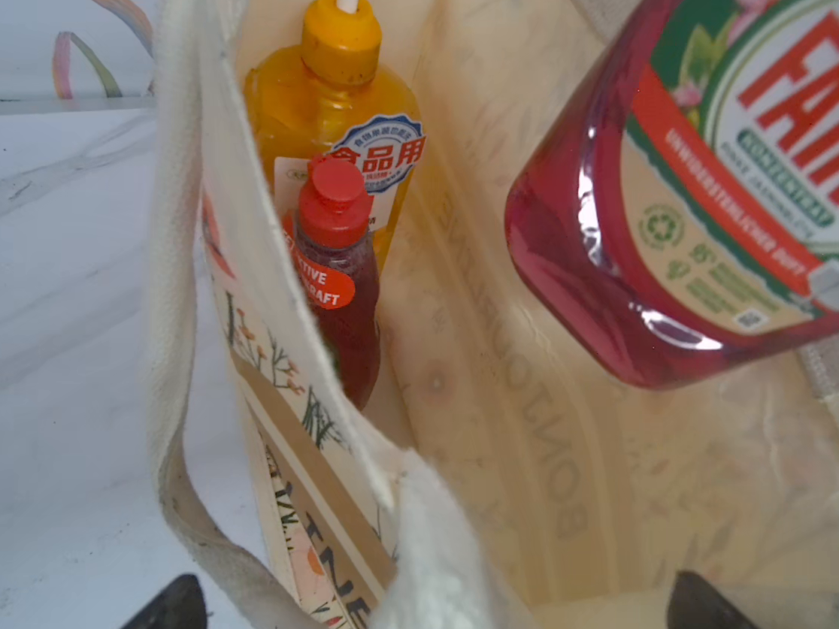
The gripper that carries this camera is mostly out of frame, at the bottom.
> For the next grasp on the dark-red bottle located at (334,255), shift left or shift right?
left
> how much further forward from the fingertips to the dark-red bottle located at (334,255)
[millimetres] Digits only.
135
